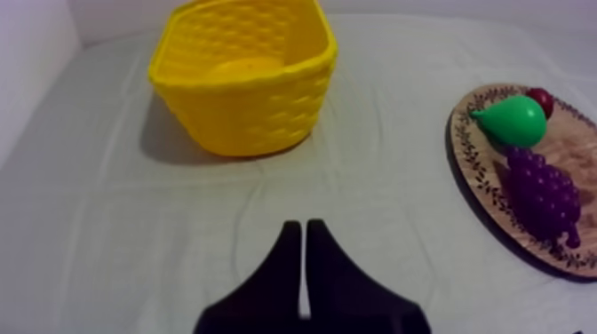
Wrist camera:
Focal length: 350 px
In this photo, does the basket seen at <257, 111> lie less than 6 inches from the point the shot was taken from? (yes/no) no
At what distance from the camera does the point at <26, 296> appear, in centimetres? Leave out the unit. 26.0
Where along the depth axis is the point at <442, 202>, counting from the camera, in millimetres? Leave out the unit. 336
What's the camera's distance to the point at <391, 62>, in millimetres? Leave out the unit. 527
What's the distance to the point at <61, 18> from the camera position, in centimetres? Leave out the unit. 53.0
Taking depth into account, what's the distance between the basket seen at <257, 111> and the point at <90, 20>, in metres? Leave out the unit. 0.545
